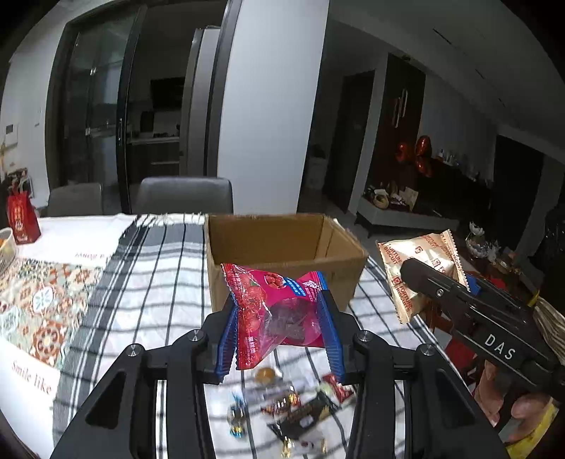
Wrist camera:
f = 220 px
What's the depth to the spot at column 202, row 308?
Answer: It's 0.37 m away.
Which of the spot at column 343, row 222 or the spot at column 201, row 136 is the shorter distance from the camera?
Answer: The closer one is the spot at column 201, row 136.
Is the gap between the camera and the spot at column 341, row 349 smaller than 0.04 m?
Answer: no
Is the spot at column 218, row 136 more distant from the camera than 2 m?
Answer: no
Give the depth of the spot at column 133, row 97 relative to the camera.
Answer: Its depth is about 2.33 m.
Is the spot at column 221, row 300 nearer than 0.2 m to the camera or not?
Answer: no
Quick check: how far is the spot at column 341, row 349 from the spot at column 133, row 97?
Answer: Somewhere around 4.03 m.
